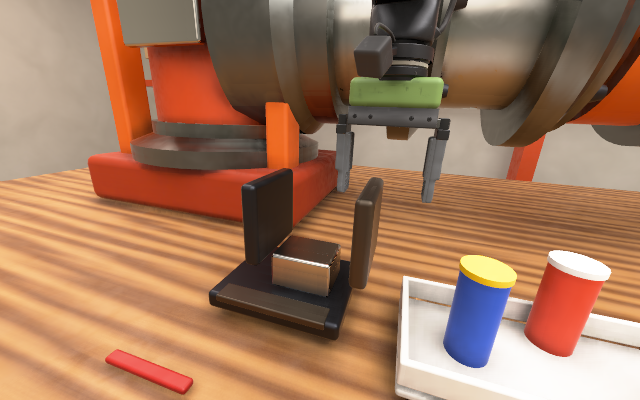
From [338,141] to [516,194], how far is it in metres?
1.252

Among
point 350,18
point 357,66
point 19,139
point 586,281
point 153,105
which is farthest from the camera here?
point 153,105

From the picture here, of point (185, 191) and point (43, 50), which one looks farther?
point (43, 50)

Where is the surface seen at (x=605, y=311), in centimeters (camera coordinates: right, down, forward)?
(51.8, 20.2, 47.4)

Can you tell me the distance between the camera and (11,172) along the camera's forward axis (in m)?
2.155

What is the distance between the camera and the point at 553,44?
501 millimetres

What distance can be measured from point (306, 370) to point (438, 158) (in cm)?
31.4

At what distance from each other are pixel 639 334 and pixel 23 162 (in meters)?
3.526

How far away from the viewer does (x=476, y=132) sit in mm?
2095

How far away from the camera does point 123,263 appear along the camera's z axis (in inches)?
22.22

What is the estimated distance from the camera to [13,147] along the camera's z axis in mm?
2147

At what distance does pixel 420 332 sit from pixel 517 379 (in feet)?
0.388

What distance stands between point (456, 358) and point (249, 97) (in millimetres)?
730

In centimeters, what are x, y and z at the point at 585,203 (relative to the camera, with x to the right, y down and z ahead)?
(112.6, 1.5, 110.8)

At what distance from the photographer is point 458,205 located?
40.24 inches

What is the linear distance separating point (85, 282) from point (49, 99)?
2873mm

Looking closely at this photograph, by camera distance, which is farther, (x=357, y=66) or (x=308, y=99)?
(x=308, y=99)

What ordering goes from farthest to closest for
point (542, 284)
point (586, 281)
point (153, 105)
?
point (153, 105)
point (542, 284)
point (586, 281)

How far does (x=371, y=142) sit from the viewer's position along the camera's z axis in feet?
7.770

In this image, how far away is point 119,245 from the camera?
0.636 meters

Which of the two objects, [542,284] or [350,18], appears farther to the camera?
[350,18]

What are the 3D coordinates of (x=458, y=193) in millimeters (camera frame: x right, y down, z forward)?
(628, -29, 1185)

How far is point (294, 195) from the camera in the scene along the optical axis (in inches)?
27.83
